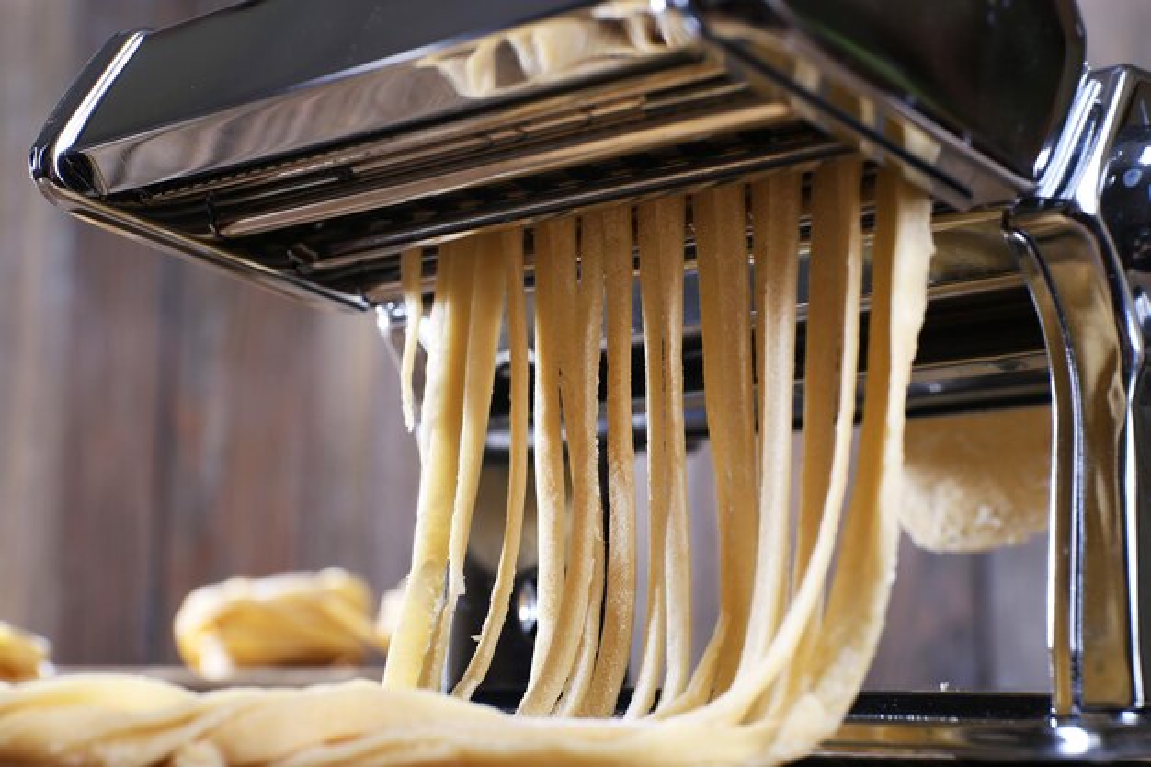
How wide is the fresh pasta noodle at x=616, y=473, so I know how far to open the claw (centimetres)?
Probably around 0.5 cm.
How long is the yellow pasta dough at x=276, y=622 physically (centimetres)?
I make the yellow pasta dough at x=276, y=622 about 6.9 cm.
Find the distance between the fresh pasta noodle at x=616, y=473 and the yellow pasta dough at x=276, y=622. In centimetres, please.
Looks like 36.4 cm.
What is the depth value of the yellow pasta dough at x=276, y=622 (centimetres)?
It's roughly 82.7 cm from the lens.
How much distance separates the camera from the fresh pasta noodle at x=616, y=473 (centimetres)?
Depth: 48.8 cm.
